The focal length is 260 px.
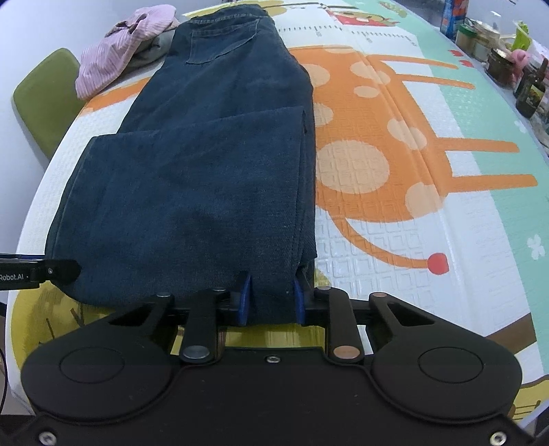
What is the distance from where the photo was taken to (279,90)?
26.0cm

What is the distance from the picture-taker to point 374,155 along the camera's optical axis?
24.5cm

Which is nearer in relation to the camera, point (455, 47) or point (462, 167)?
point (462, 167)

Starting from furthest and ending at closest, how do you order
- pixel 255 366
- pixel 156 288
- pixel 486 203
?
pixel 486 203
pixel 156 288
pixel 255 366

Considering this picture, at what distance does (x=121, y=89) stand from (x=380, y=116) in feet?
1.583

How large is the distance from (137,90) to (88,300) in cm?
39.7

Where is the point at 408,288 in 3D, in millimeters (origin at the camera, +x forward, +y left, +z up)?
(179, -103, -51)

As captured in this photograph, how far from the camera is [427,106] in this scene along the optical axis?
296 mm

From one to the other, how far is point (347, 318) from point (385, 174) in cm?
19.7

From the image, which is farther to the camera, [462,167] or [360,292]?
[462,167]

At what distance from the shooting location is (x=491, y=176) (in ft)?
0.754

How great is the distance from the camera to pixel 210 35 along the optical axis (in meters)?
0.390

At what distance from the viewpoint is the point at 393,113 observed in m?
0.278

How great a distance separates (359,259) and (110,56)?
616 millimetres

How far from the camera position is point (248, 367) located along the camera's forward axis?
0.051 m

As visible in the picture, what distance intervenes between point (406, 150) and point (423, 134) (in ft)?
0.174

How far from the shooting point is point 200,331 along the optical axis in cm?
6.4

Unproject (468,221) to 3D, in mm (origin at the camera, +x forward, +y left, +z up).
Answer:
(205, -188, 2)

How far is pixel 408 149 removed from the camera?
0.248 m

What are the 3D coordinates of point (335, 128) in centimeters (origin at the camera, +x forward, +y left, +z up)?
(26.7, -6.3, 10.6)

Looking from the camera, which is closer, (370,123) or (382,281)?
(382,281)

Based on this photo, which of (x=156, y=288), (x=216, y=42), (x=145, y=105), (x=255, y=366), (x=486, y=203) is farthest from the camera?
(x=216, y=42)

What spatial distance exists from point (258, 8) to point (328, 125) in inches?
16.18
